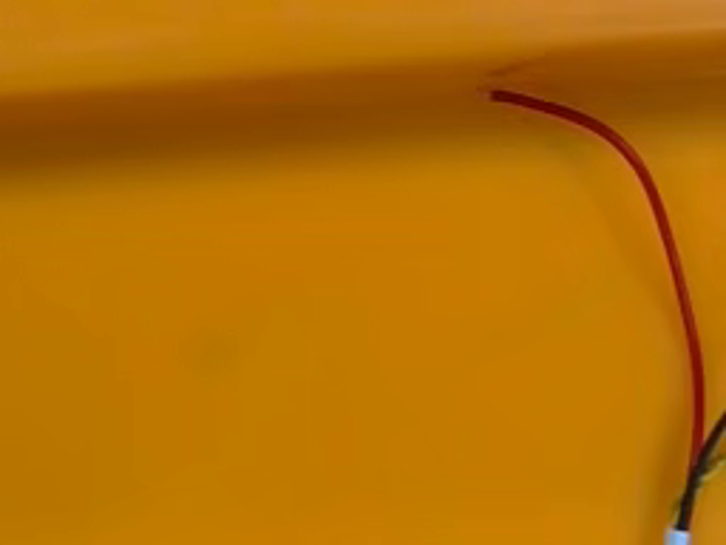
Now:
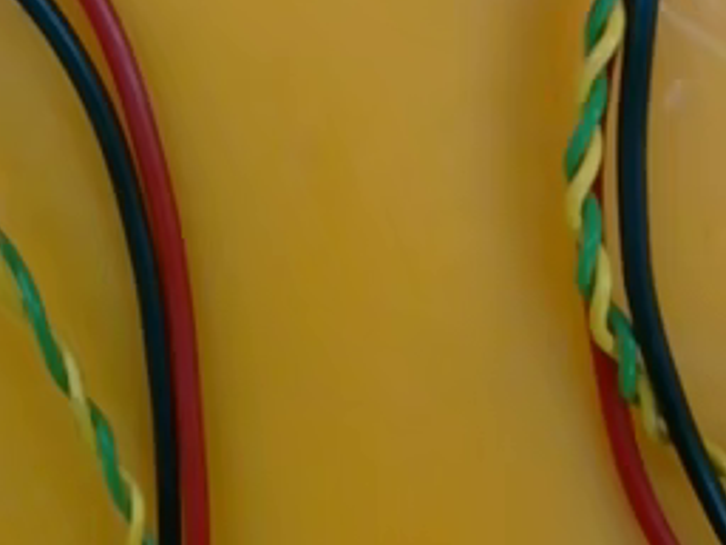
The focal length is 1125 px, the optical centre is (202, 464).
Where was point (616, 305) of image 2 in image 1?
out of view
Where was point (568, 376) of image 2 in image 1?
out of view
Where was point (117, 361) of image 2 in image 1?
out of view
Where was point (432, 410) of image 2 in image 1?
out of view
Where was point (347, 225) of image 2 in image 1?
out of view
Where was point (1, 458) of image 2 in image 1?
out of view
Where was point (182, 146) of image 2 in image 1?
out of view
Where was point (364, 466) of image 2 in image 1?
out of view
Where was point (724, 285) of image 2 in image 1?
out of view
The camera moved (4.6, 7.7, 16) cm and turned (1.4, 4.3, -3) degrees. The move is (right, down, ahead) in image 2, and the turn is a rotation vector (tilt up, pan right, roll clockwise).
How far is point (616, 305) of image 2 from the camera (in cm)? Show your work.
Match in image 1: out of view, so can't triangulate
Estimated depth ≈ 8.0 cm
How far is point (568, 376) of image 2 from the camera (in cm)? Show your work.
Match in image 1: out of view, so can't triangulate
Estimated depth ≈ 8.4 cm
